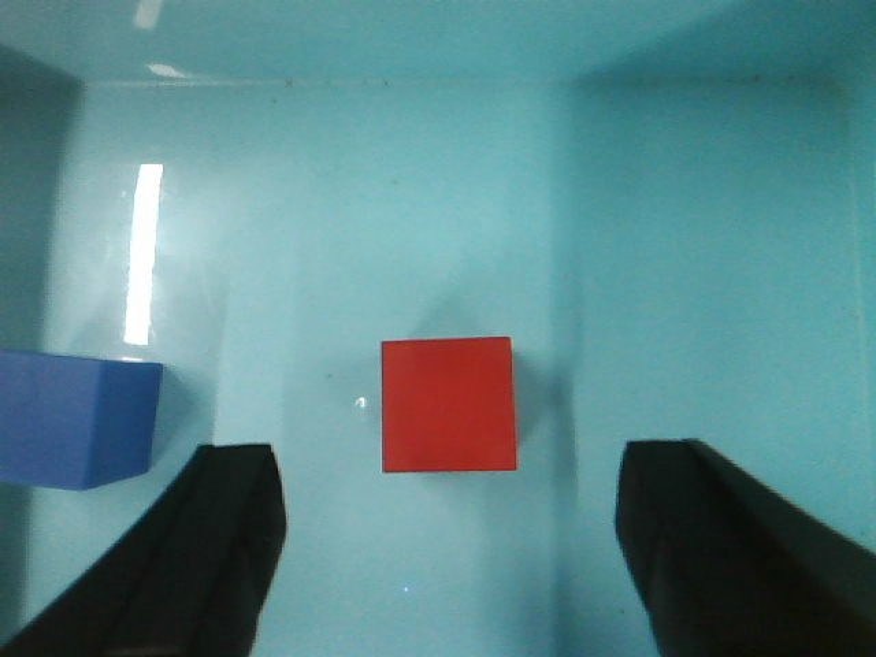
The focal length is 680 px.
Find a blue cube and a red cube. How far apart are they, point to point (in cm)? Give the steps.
Blue cube: at (75, 418), depth ≈ 18.5 cm
Red cube: at (448, 404), depth ≈ 17.8 cm
Gap across the image ≈ 10.0 cm
Depth gap = 18.5 − 17.8 = 0.7 cm
Straight-line distance = √(gap across the image² + depth gap²) = √(10.0² + 0.7²) = 10.0 cm
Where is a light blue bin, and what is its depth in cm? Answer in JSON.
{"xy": [712, 205], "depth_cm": 22.0}
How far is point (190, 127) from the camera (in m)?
0.232
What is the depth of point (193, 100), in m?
0.233
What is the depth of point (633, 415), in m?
0.210
